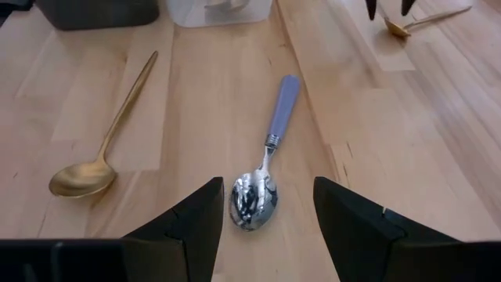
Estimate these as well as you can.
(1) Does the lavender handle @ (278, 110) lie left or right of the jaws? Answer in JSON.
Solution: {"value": "right"}
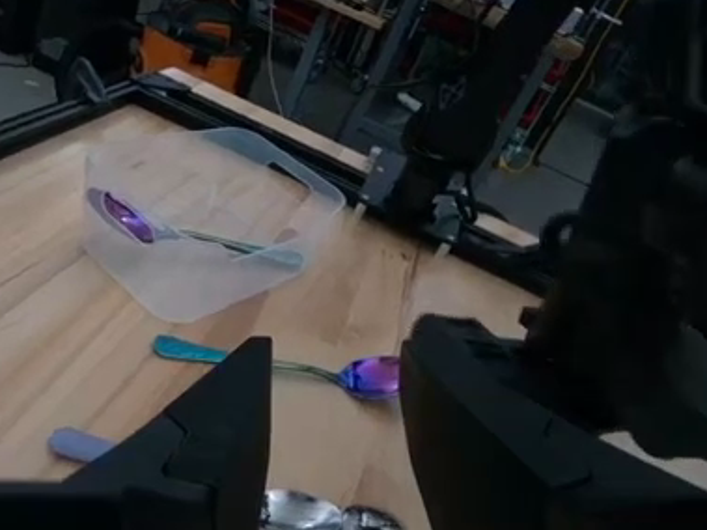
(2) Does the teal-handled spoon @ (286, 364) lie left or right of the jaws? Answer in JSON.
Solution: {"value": "left"}
